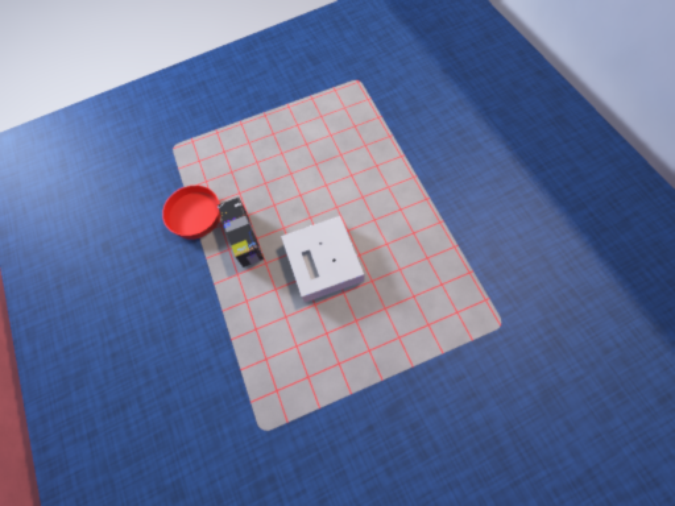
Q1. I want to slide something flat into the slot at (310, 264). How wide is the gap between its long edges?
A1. 0.5 inches

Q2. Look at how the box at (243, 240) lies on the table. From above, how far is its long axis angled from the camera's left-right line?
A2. 67°

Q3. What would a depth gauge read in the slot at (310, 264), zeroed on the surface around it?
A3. 0.4 inches

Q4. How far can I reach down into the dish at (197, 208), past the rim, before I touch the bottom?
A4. 0.6 inches

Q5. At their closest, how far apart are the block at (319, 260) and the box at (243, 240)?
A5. 1.2 inches

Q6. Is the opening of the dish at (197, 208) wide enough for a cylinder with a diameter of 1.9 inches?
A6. yes

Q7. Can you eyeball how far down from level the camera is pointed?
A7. 67°

